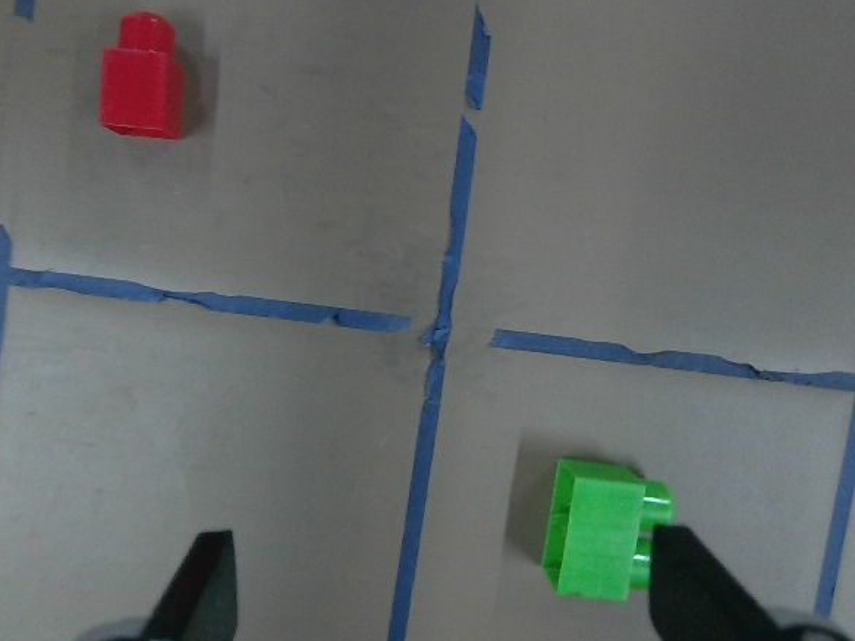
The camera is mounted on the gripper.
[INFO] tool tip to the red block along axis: 182 millimeters
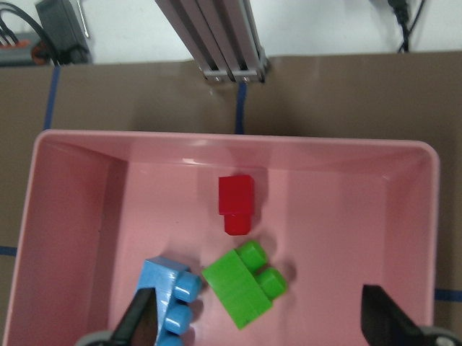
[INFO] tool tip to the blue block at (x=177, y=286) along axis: 167 millimeters
